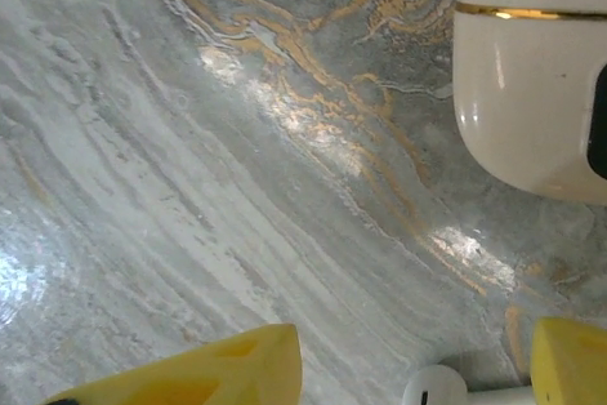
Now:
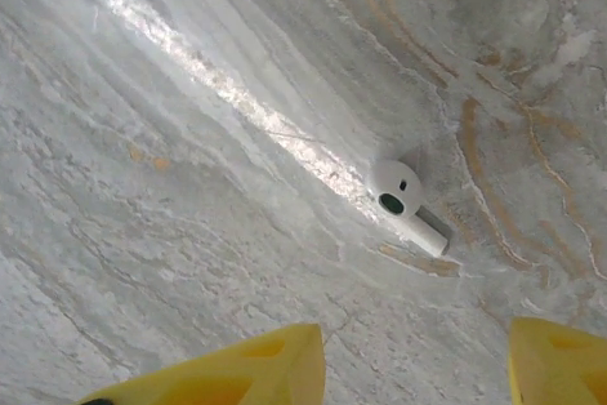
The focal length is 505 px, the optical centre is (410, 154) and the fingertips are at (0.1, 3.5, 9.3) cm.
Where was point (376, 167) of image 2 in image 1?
[417, 366]
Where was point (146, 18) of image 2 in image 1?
[186, 222]
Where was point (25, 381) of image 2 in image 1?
out of view
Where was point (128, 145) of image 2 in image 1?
[181, 328]
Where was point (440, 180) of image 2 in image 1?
[487, 383]
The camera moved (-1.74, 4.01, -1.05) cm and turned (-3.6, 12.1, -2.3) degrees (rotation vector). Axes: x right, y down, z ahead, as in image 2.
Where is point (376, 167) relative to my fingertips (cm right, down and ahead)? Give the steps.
Match in image 1: (417, 366)
Lens distortion: small
Without the rotation = (417, 366) rotated by (3.6, -12.1, 2.3) degrees = (302, 331)
Shift in y = 331 - 167 = 164 px
Pixels from centre = 331 - 154 = 177 px
Depth = (focal length · move down - pixels from centre · move ahead) / shift = (505 · 4.01 - 177 · (-1.05)) / 164 = (2025.05 - (-185.85)) / 164 = 2210.9 / 164 = 13.5 cm
Right of the camera = (x - centre x) · depth / focal length = (376 - 410) · 13.5 / 505 = -0.9 cm
Down from the camera = (y - centre y) · depth / focal length = (167 - 154) · 13.5 / 505 = 0.3 cm
Offset = (right, down, depth) - fingertips = (-0.9, 0.3, 13.5) - (0.1, 3.5, 9.3) = (-1.0, -3.2, 4.2) cm
Between the fingers? no
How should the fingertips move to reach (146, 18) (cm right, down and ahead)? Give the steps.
Match in image 1: (186, 222)
Lens distortion: small
Without the rotation = (186, 222) rotated by (3.6, -12.1, 2.3) degrees = (43, 184)
Shift in y = 184 - 18 = 166 px
Pixels from centre = 184 - 154 = 30 px
Depth = (focal length · move down - pixels from centre · move ahead) / shift = (505 · 4.01 - 30 · (-1.05)) / 166 = (2025.05 - (-31.5)) / 166 = 2056.55 / 166 = 12.4 cm
Right of the camera = (x - centre x) · depth / focal length = (146 - 410) · 12.4 / 505 = -6.5 cm
Down from the camera = (y - centre y) · depth / focal length = (18 - 154) · 12.4 / 505 = -3.3 cm
Offset = (right, down, depth) - fingertips = (-6.5, -3.3, 12.4) - (0.1, 3.5, 9.3) = (-6.6, -6.8, 3.1) cm
Between the fingers? no
